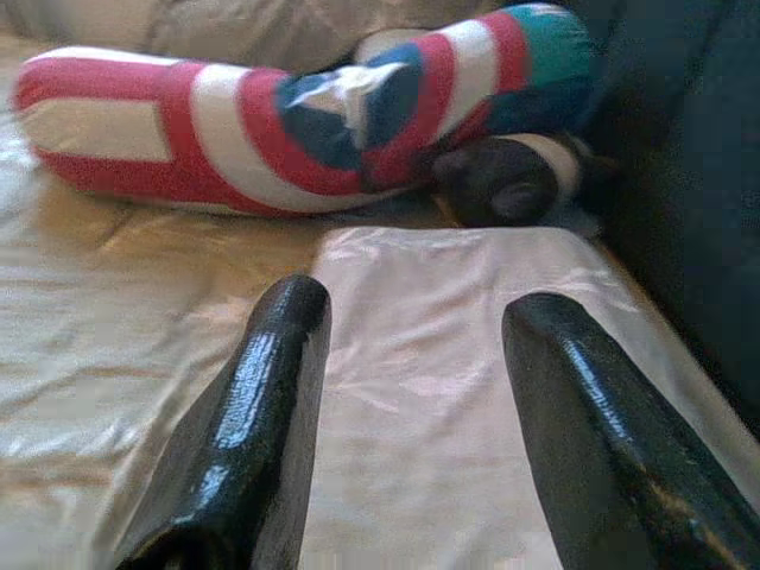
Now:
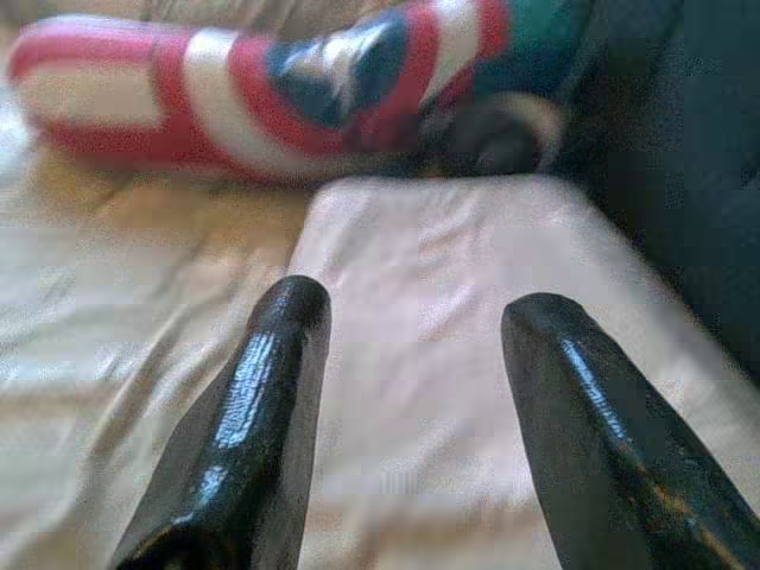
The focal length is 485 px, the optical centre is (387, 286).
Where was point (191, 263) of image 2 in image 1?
[197, 309]
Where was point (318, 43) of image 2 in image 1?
[331, 75]
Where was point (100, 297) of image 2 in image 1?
[103, 348]
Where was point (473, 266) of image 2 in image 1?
[486, 336]
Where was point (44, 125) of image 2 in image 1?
[48, 154]
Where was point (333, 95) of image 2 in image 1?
[344, 130]
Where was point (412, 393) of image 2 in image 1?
[425, 499]
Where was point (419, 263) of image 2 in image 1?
[432, 331]
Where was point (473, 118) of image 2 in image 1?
[488, 159]
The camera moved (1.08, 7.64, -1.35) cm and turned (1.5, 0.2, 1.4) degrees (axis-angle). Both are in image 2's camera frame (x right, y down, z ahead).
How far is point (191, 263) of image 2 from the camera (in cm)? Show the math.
In image 1: (197, 309)
Lens distortion: small
Corrected for the turn = (197, 309) rotated by (-1.5, -0.2, -1.4) degrees = (195, 326)
Parallax in y = 326 − 263 = 63 px
Pixels from centre = 326 − 286 = 40 px
Depth = (focal length × move down − pixels from centre × move ahead) / parallax = (485 × 7.64 − 40 × (-1.35)) / 63 = (3705.4 − (-54)) / 63 = 3759.4 / 63 = 59.7 cm
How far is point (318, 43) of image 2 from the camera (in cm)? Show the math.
In image 1: (331, 75)
Lens distortion: small
Corrected for the turn = (331, 75) rotated by (-1.5, -0.2, -1.4) degrees = (325, 91)
Parallax in y = 91 − 43 = 48 px
Pixels from centre = 91 − 286 = -195 px
Depth = (focal length × move down − pixels from centre × move ahead) / parallax = (485 × 7.64 − (-195) × (-1.35)) / 48 = (3705.4 − 263.25) / 48 = 3442.15 / 48 = 71.7 cm
